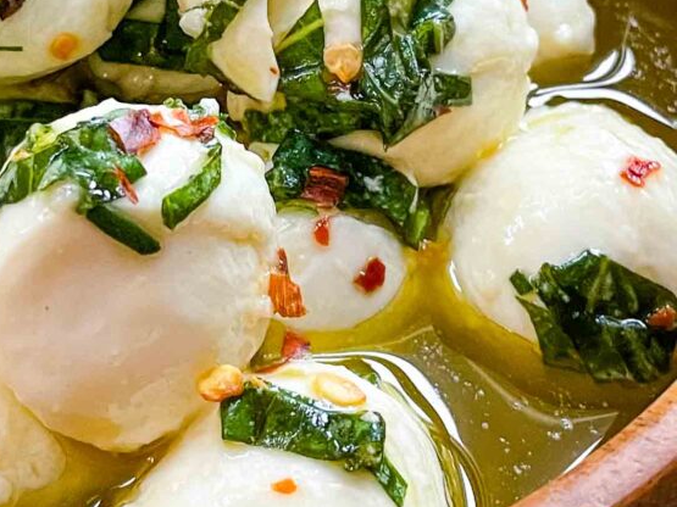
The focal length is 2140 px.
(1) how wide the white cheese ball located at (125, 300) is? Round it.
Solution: About 0.03 m.
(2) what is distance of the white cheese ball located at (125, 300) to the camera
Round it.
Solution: About 0.17 m.
